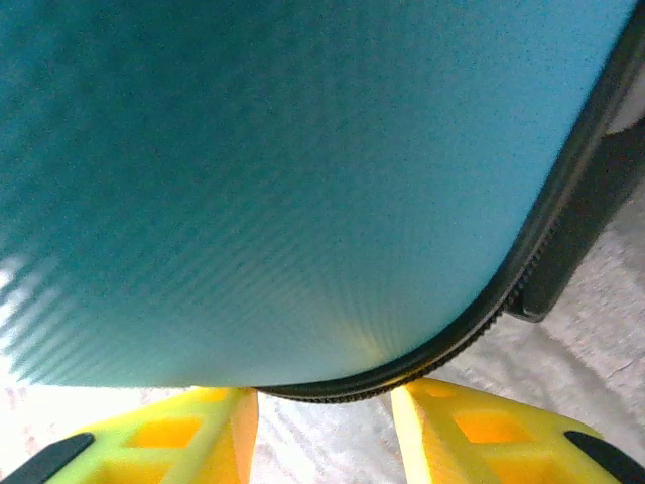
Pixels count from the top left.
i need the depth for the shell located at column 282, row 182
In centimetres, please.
4.3
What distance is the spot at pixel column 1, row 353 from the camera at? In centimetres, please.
4.4
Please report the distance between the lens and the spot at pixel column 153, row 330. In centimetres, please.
5.0
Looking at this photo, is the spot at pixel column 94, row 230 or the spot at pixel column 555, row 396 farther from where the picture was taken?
spot at pixel column 555, row 396
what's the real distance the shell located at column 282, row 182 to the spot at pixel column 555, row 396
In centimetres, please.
16.0
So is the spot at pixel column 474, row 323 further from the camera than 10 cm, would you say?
no
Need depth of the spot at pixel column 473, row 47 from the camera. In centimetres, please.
4.1
